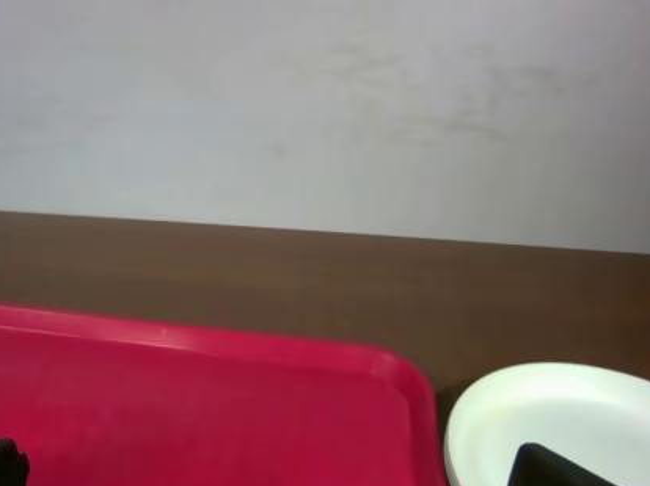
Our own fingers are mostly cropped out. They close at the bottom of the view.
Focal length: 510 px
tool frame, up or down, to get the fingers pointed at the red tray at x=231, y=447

down

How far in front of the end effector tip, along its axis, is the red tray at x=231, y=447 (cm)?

17 centimeters

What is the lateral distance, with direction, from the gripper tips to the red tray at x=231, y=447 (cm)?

left by 2 centimeters

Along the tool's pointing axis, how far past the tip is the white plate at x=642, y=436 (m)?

0.18 meters

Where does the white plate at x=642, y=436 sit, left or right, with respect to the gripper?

right

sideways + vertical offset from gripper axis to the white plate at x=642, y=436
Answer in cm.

right by 24 centimeters, down by 15 centimeters

